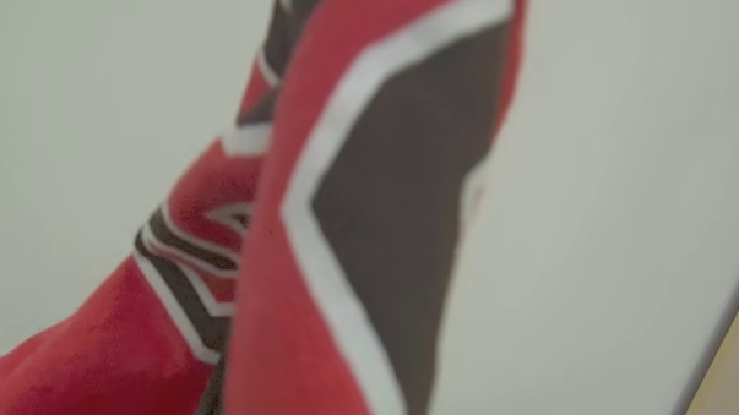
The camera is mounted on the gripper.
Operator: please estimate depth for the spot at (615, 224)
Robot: It's roughly 27.2 in from the lens.
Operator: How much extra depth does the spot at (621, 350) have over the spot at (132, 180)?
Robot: Close to 14.0 in.
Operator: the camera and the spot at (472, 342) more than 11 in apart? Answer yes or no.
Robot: yes
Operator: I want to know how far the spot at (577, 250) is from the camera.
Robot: Approximately 26.5 in.
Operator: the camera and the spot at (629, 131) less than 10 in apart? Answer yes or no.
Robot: no
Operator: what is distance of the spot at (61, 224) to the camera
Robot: Its depth is about 15.4 in.
